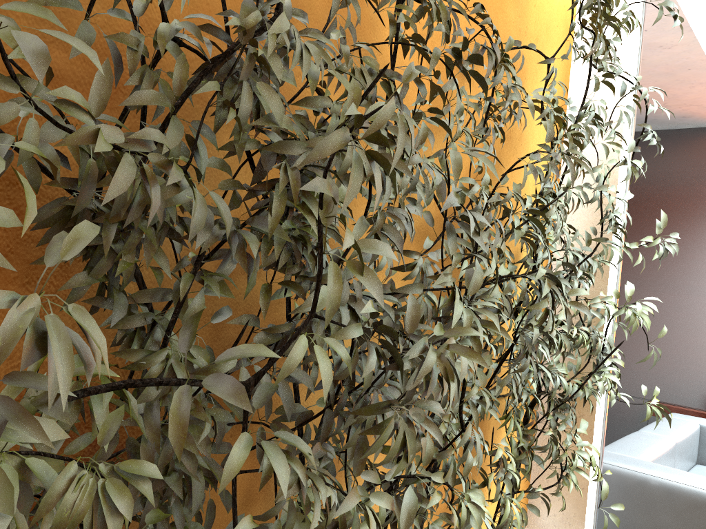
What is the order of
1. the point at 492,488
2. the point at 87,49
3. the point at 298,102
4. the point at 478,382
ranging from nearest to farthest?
the point at 87,49
the point at 298,102
the point at 478,382
the point at 492,488

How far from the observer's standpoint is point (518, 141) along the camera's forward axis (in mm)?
2379

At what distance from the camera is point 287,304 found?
1340 mm

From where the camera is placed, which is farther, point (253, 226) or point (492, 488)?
point (492, 488)

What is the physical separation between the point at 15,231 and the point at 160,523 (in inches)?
21.0

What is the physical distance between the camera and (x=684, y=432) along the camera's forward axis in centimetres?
387

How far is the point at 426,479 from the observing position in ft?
4.27

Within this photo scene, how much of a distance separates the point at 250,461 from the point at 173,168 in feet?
2.79

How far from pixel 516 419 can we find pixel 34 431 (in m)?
1.75

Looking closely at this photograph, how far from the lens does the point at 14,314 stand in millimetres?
518

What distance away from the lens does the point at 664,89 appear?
442 cm

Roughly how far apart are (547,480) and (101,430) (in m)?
2.39

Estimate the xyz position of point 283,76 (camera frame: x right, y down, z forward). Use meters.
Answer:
(-0.11, -0.31, 0.99)

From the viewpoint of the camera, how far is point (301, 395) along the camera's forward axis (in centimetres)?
153

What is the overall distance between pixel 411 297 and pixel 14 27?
0.67 metres

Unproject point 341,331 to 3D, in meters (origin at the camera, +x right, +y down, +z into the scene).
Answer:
(-0.02, 0.09, 0.85)

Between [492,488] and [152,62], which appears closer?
[152,62]

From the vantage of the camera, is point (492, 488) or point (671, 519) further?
point (671, 519)

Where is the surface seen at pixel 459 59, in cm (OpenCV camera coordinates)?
(22, -41, 124)

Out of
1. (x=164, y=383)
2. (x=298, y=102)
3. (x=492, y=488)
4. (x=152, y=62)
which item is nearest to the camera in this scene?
(x=164, y=383)

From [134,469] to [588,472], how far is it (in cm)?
233

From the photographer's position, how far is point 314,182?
0.74 meters

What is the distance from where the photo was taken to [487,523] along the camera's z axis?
153 cm
